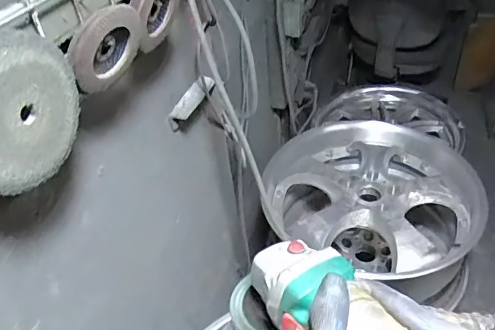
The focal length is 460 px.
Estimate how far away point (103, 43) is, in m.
0.47
